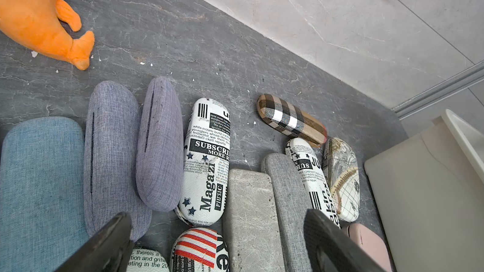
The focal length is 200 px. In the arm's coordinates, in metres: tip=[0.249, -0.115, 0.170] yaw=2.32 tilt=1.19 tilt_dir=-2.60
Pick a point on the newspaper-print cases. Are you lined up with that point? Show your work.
Newspaper-print cases: pixel (205, 157)
Where the gripper would land, going straight down: (153, 254)
Error right in the picture ≈ 0.043 m
Error up in the picture ≈ 0.096 m
Picture right, in the arm's axes = (cos(yaw), sin(yaw)) = (cos(2.32), sin(2.32)) = (-0.681, 0.732)
Picture up, in the arm's axes = (-sin(yaw), cos(yaw)) = (-0.732, -0.681)
Move = error right × picture right + error up × picture up = 0.043 × (-0.681, 0.732) + 0.096 × (-0.732, -0.681) = (-0.100, -0.034) m
New position = tip + move = (0.249, -0.115) + (-0.100, -0.034) = (0.149, -0.149) m
Length of the move = √((-0.100)² + (-0.034)²) = 0.106 m
Lined up (within 0.02 m)? 0.106 ≥ 0.02, so no
